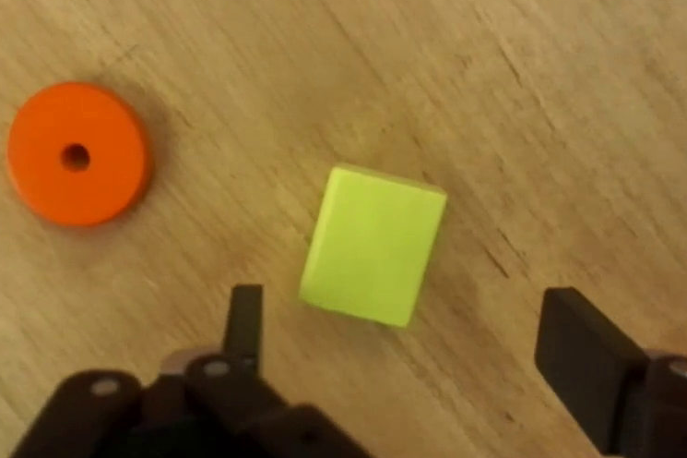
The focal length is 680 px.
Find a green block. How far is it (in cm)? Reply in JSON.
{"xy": [379, 208], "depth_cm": 15.9}
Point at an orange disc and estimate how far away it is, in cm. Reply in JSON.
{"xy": [79, 157], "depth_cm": 17.8}
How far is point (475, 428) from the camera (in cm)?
20.1
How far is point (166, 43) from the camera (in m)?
0.178
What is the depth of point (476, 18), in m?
0.178
